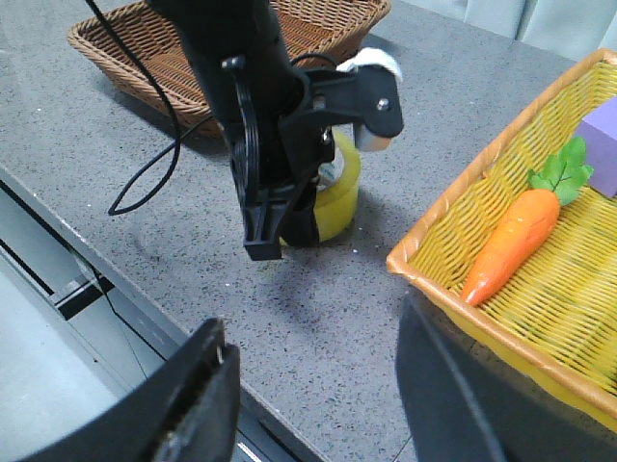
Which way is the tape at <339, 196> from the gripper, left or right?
right

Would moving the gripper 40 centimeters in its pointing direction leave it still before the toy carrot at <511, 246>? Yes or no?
no

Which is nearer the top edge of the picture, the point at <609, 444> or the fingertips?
the fingertips

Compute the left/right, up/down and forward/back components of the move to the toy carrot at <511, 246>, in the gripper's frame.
right: 15.7 centimeters / down: 8.1 centimeters / forward: 24.7 centimeters

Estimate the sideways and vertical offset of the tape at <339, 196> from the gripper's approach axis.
right: 2.3 centimeters / down: 4.8 centimeters

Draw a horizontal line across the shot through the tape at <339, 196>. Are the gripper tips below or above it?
below

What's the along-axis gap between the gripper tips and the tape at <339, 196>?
27.4 centimeters

